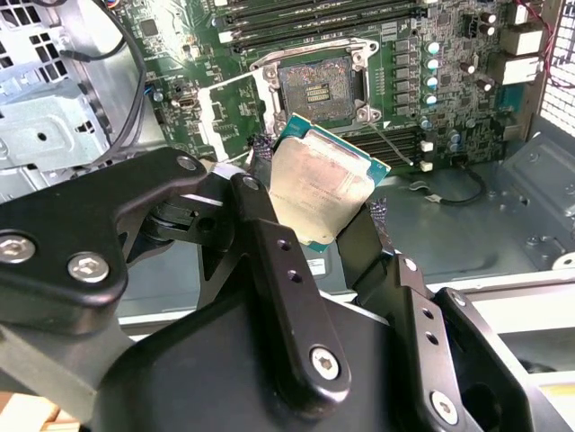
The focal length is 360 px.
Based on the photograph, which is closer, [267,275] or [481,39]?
[267,275]

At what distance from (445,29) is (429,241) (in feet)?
0.528

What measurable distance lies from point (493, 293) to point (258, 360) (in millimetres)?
205

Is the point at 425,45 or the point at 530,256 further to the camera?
the point at 425,45

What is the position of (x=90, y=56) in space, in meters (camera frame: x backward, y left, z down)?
(-0.296, 0.164, -0.132)

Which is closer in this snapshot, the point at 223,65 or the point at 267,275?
the point at 267,275

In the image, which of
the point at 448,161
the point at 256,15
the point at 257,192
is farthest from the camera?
the point at 448,161

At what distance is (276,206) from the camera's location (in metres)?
0.149

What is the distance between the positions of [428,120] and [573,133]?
4.05 inches

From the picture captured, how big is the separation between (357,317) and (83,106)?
0.227 metres

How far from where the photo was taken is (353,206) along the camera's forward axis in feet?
0.466

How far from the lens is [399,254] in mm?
124

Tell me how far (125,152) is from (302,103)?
18.1 centimetres

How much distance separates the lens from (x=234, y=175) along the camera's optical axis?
0.114 metres

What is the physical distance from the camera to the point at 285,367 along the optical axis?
0.061 m

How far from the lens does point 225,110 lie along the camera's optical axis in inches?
12.14

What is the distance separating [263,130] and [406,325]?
25.7 centimetres

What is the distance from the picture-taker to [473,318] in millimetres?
104

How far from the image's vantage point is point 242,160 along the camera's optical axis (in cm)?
33.6

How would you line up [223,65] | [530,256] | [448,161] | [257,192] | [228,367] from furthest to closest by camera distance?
[448,161]
[223,65]
[530,256]
[257,192]
[228,367]

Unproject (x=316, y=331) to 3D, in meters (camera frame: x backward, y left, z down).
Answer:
(-0.067, -0.006, 0.022)

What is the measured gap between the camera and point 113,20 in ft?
0.861

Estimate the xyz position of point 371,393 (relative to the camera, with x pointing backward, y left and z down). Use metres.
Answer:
(-0.070, -0.017, 0.035)
